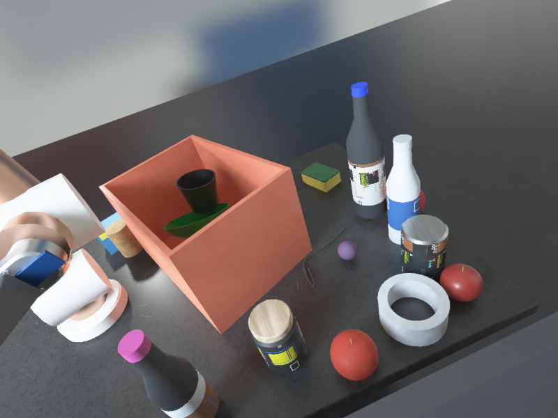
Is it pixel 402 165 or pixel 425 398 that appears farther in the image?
pixel 402 165

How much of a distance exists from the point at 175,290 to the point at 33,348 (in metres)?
0.33

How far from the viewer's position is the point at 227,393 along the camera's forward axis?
0.51 meters

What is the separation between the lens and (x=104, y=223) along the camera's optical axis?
2.897 ft

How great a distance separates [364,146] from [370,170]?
57 mm

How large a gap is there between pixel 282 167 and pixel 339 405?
0.40m

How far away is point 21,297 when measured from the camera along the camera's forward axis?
331mm

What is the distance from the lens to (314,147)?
97.51 inches

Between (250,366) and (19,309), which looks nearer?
(19,309)

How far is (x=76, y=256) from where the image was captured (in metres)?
0.64

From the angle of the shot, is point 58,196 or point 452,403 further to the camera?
point 58,196

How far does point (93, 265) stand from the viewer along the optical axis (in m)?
0.67

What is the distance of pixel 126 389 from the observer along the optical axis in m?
0.56

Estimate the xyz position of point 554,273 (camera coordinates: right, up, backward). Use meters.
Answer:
(1.069, -0.250, -1.216)

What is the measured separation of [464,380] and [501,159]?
6.501ft

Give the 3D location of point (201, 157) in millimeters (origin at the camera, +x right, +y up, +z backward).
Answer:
(-212, 140, -854)

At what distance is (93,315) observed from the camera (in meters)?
0.67
